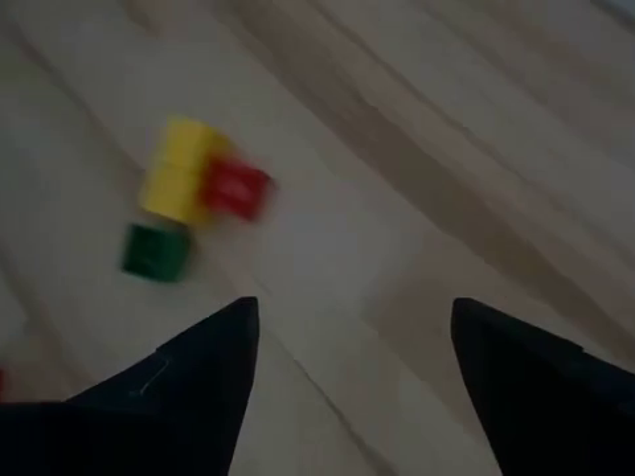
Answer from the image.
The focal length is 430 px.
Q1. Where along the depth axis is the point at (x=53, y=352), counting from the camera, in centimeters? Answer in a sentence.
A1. The camera is 30.6 cm from the point at (x=53, y=352).

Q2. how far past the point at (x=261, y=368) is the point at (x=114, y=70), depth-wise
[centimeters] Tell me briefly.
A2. About 6.0 cm.

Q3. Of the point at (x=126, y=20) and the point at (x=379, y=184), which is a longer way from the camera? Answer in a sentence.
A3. It would be the point at (x=126, y=20).

